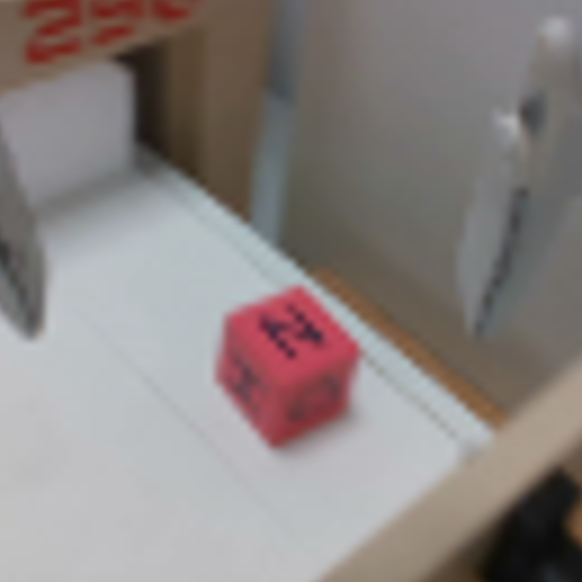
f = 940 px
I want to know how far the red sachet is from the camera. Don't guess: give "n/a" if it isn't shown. n/a
Locate the pink block and estimate the distance from the camera (cm). Don't guess: give "n/a" if it isn't shown. (282, 362), 30.7 cm
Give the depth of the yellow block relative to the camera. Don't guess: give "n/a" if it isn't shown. n/a
